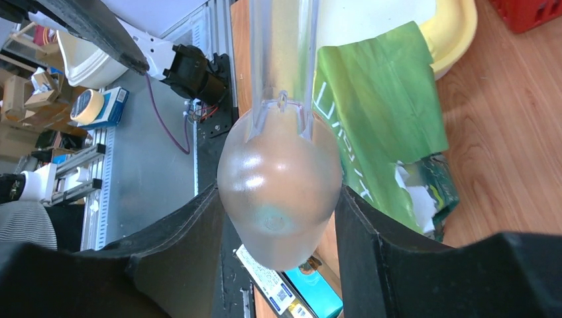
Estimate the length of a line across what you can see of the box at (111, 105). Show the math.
True size ≈ 15.6 cm
Opposite edges: (94, 128), (124, 89)
Apparent size = sqrt((124 - 94)^2 + (128 - 89)^2) = 49 px
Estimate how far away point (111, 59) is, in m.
0.835
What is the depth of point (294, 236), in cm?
11.8
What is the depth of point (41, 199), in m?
0.910
